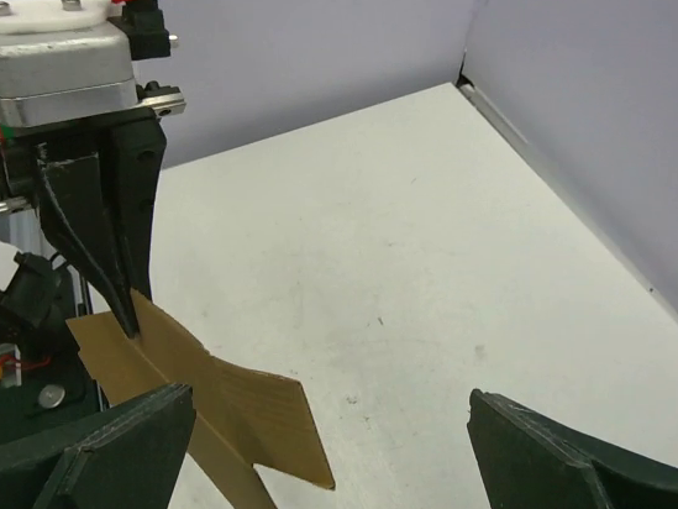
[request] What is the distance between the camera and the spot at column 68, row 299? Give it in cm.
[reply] 61.2 cm or so.
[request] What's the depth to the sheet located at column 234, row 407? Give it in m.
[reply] 0.192 m.
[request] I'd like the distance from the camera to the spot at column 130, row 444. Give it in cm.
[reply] Close to 10.1 cm.
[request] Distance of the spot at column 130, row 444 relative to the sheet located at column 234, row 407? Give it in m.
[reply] Best guess: 0.094 m.
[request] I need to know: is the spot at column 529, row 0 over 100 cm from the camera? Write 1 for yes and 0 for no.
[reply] 0
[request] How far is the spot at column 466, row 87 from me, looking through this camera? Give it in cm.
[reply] I'd estimate 88.5 cm.
